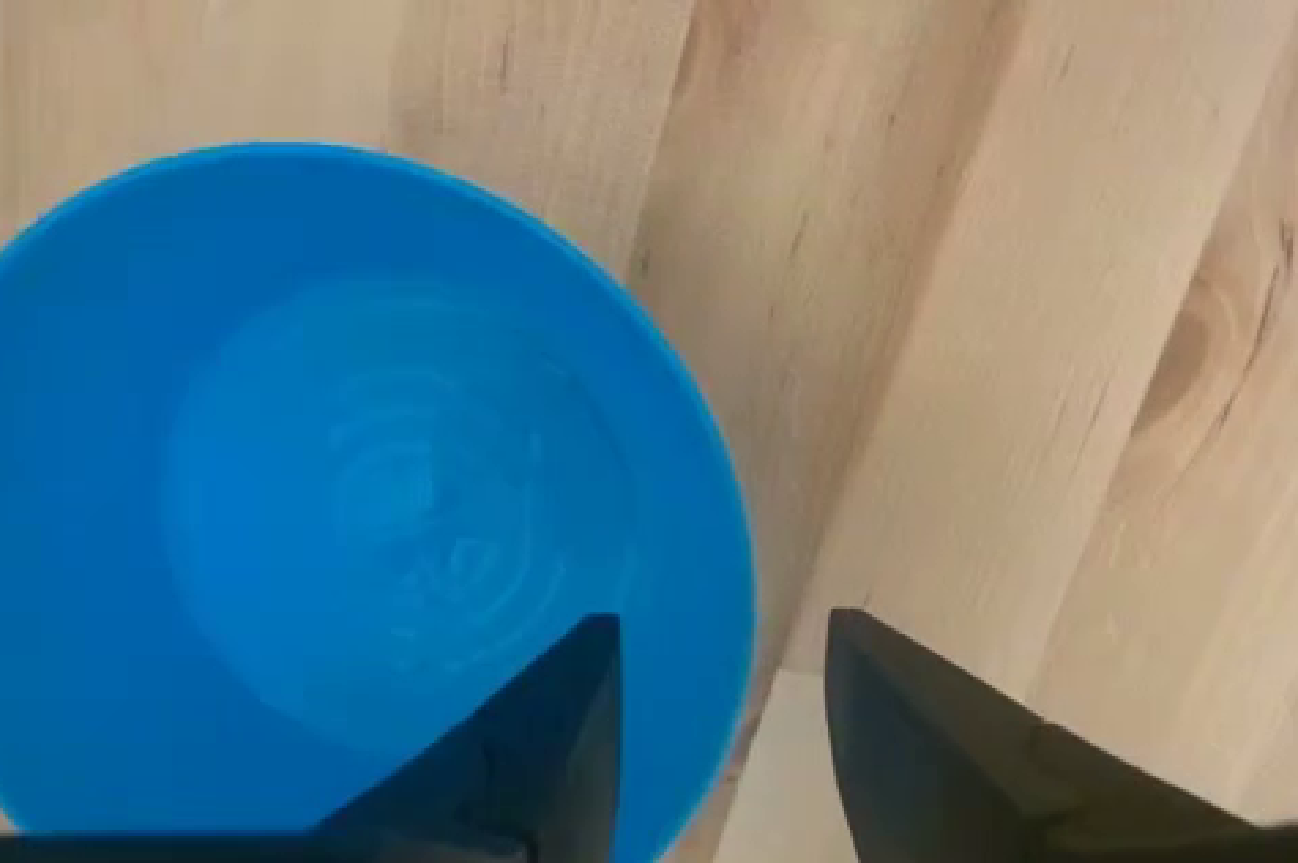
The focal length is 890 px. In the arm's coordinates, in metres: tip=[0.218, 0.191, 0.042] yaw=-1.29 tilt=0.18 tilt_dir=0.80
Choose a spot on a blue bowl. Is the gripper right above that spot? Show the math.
Blue bowl: pixel (310, 438)
Going straight down, the gripper lands at: (731, 609)
Offset right in the image ≈ -0.077 m
Offset up in the image ≈ 0.018 m
Image right, in the arm's axes = (cos(yaw), sin(yaw)) = (cos(-1.29), sin(-1.29)) = (0.277, -0.961)
Image up, in the arm's axes = (-sin(yaw), cos(yaw)) = (0.961, 0.277)
Move = offset right * image right + offset up * image up = -0.077 * (0.277, -0.961) + 0.018 * (0.961, 0.277) = (-0.004, 0.079) m
Target = tip + move = (0.218, 0.191) + (-0.004, 0.079) = (0.214, 0.270) m
Distance to move = sqrt((-0.004)^2 + 0.079^2) = 0.079 m
Lined up (within 0.02 m)? 0.079 >= 0.02, so no
